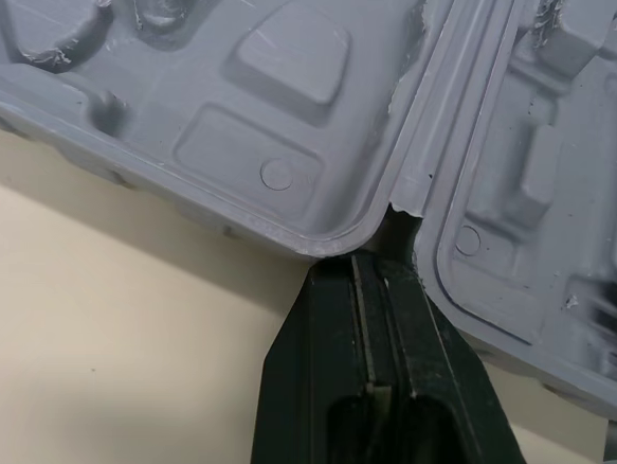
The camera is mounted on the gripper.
### Out of the spot at (592,95) and the spot at (182,446), which is closer in?
spot at (182,446)

### Tell me the distance between the spot at (402,95) and the spot at (491,81). Report lengths in mm.
24

### how far away is the spot at (491,81) from the camera in this shot
Report lengths in mm.
103

